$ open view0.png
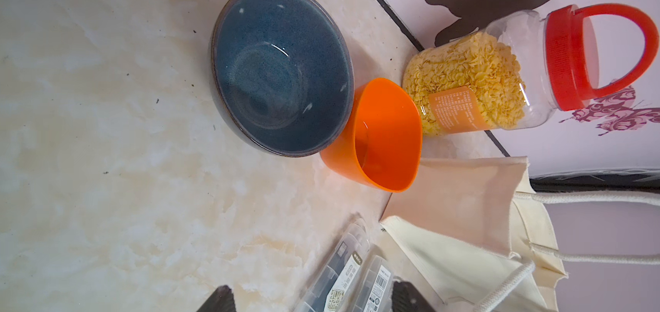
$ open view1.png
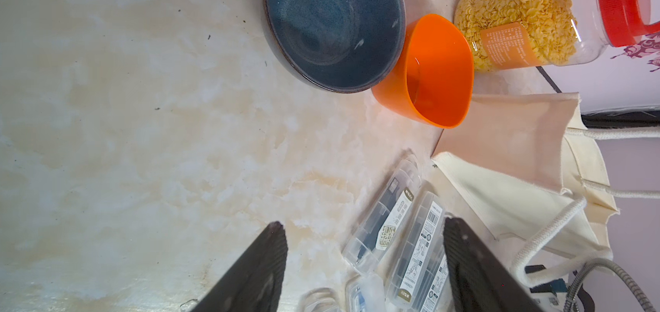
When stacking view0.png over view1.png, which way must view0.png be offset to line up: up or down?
up
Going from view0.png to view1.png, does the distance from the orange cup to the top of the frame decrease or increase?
decrease
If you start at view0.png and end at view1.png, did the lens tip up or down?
down
